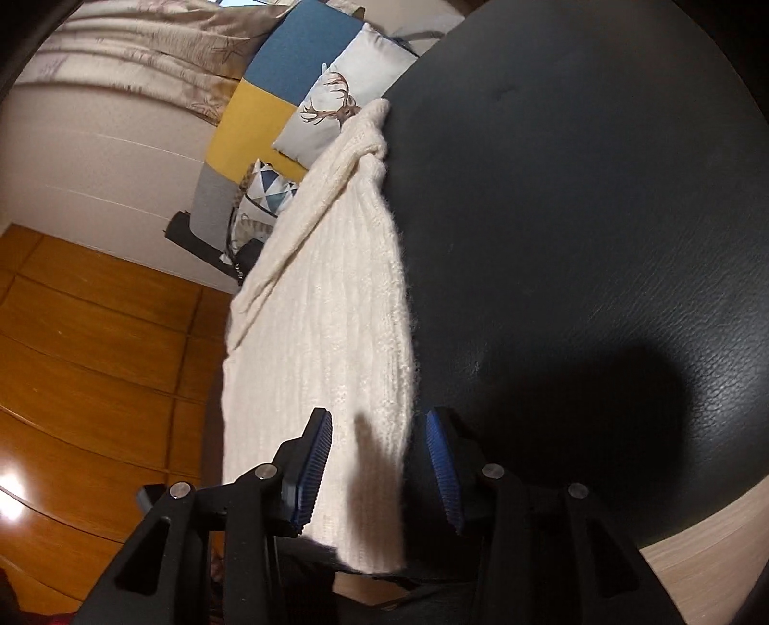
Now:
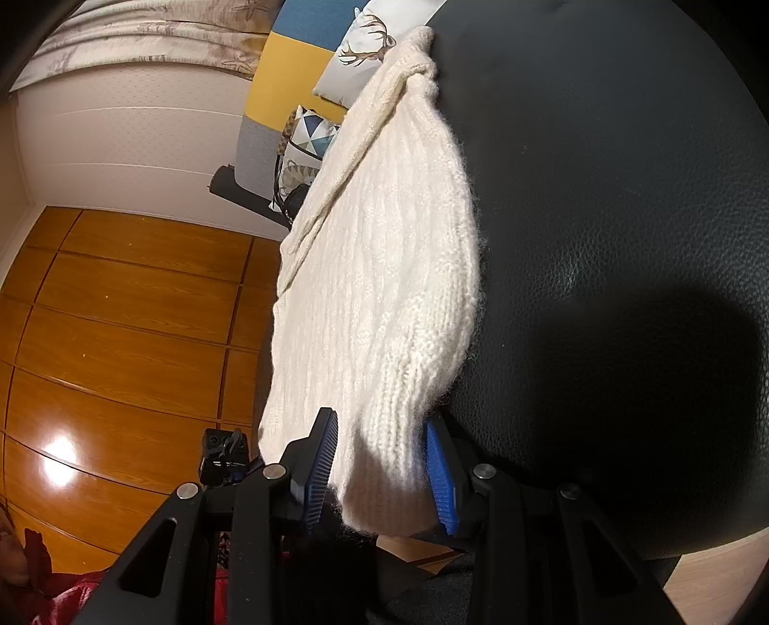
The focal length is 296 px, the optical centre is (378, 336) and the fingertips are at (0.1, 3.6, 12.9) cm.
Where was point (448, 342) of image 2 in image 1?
[391, 405]
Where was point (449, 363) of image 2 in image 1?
[398, 422]
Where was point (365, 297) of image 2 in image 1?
[313, 368]
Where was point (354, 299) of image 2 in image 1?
[303, 368]
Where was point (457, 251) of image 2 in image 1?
[392, 333]
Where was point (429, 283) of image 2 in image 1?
[372, 366]
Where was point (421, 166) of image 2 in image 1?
[364, 251]
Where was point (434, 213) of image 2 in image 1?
[373, 301]
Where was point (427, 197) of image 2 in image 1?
[368, 284]
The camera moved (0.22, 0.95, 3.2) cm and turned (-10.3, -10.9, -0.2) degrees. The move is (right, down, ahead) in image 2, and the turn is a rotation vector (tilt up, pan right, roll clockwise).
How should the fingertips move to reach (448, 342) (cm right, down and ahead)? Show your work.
Match in image 1: (391, 405)
Lens distortion: too large to triangulate
Estimated depth ≈ 12.0 cm
Right of the camera = (x - centre x) · depth / focal length = (448 - 378) · 12.0 / 296 = 2.8 cm
Down from the camera = (y - centre y) · depth / focal length = (342 - 336) · 12.0 / 296 = 0.2 cm
Offset = (right, down, depth) - fingertips = (2.8, 0.2, 12.0) - (0.1, 3.6, 12.9) = (2.7, -3.4, -0.9) cm
Between the fingers? no
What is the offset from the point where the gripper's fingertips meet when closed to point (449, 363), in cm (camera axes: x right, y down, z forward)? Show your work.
Match in image 1: (398, 422)
Lens distortion: small
Without the rotation = (398, 422) rotated by (10.3, 10.9, 0.2) degrees = (454, 368)
Parallax in x = 454 - 449 = 5 px, too small to triangulate
Estimated depth ≈ 12.2 cm
Right of the camera = (x - centre x) · depth / focal length = (449 - 378) · 12.2 / 296 = 2.9 cm
Down from the camera = (y - centre y) · depth / focal length = (363 - 336) · 12.2 / 296 = 1.1 cm
Offset = (right, down, depth) - fingertips = (2.9, 1.1, 12.2) - (0.1, 3.6, 12.9) = (2.8, -2.5, -0.7) cm
Between the fingers? no
